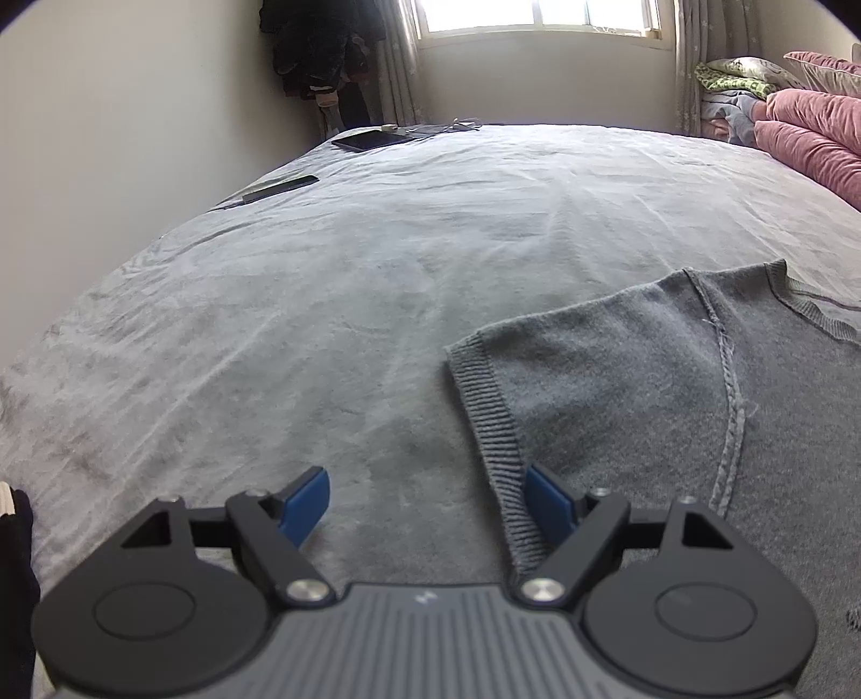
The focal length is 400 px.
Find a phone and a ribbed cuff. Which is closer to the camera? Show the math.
Phone: at (273, 190), depth ≈ 74.5 cm
Ribbed cuff: at (491, 421), depth ≈ 17.7 cm
Compare the depths: 17.7 < 74.5
Closer: ribbed cuff
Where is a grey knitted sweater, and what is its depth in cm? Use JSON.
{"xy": [715, 386], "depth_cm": 16.2}
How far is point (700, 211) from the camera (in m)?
0.375
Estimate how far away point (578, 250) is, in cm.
30.3
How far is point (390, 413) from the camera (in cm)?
19.7
